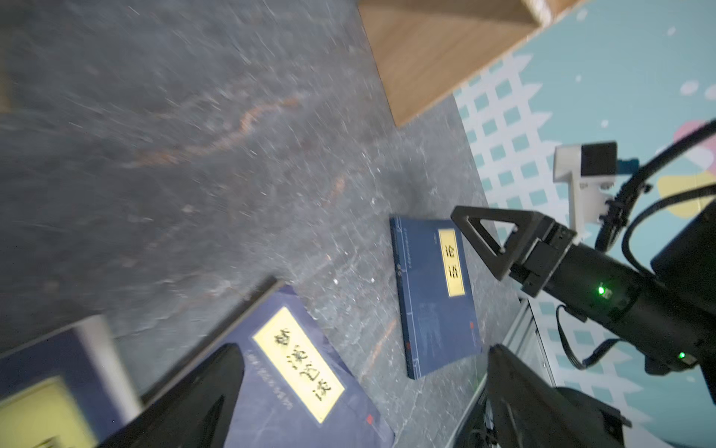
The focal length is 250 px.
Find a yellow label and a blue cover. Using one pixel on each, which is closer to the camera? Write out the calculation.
Yellow label: pixel (282, 339), depth ≈ 20.1 cm
Blue cover: pixel (441, 332), depth ≈ 33.7 cm
Compare the depths: 20.1 < 33.7
Answer: yellow label
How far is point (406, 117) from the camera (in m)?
0.390
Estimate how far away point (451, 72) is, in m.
0.330
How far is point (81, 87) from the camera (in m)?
0.167
